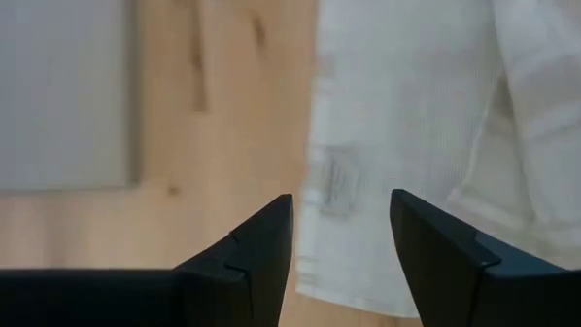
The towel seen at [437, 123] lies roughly 4.6 inches from the fingertips.
